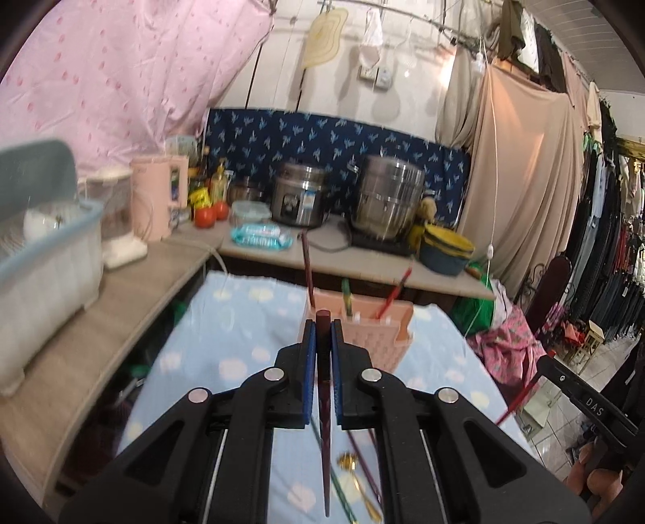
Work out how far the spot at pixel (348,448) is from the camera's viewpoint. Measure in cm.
27.8
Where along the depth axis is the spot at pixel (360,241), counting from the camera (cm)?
96.2
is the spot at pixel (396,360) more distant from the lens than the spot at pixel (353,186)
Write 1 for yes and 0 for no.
0
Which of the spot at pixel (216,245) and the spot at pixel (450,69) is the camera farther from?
spot at pixel (450,69)
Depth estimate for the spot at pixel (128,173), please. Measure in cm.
43.5
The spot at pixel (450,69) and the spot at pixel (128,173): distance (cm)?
165.7
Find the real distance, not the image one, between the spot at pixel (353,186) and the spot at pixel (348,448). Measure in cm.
117.5
